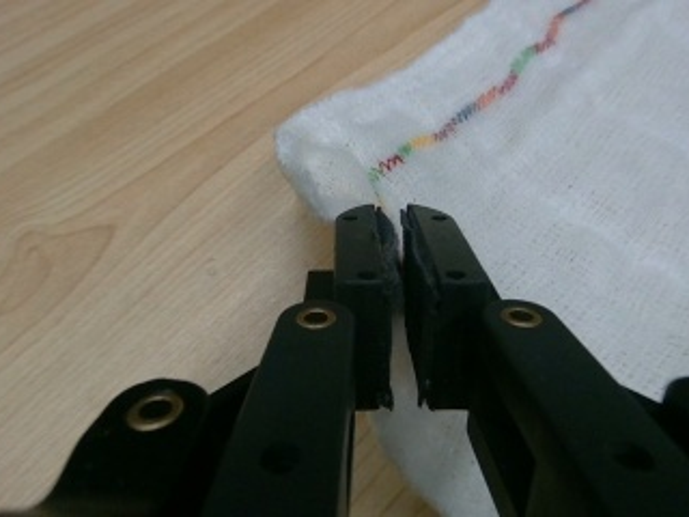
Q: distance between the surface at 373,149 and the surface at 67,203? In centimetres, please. About 9.7 centimetres, straight-line.
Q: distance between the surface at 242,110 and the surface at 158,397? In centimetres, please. About 12.1 centimetres, straight-line.
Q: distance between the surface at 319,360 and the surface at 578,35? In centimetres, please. About 17.5 centimetres, straight-line.
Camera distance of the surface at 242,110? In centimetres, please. It's 16.2 centimetres away.
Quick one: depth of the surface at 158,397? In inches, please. It's 2.5 inches away.
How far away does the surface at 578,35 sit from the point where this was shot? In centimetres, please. I'd estimate 17.6 centimetres.
